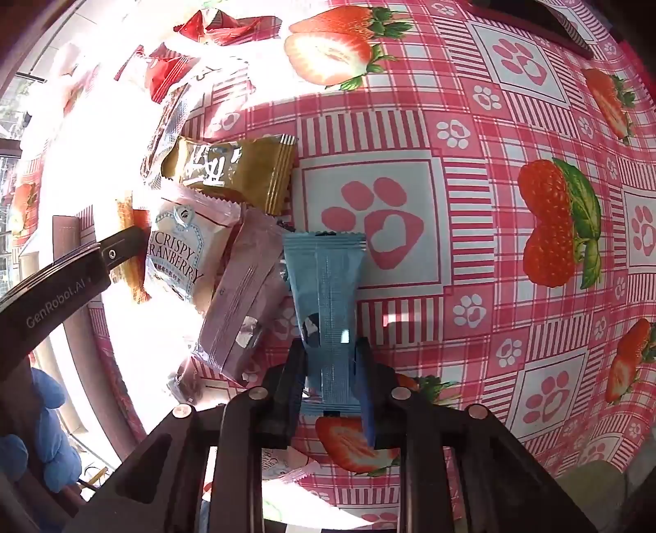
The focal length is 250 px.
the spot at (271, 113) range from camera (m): 0.14
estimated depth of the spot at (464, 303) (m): 0.14
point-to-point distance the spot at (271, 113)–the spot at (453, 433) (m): 0.19
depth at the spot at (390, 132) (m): 0.13
